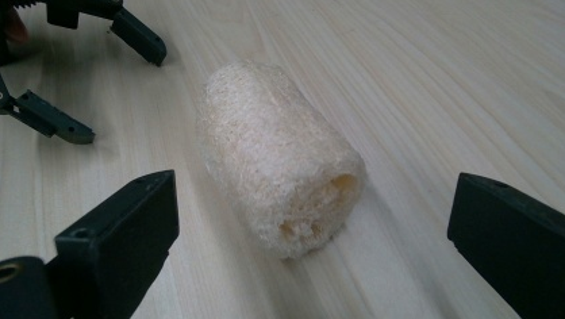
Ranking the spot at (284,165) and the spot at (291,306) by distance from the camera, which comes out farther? It's the spot at (291,306).
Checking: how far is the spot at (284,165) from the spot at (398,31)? ~7.9 in
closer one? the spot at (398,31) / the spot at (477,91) That would be the spot at (477,91).
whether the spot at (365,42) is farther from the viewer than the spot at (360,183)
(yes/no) yes
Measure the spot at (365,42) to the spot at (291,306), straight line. Just about 8.1 in.
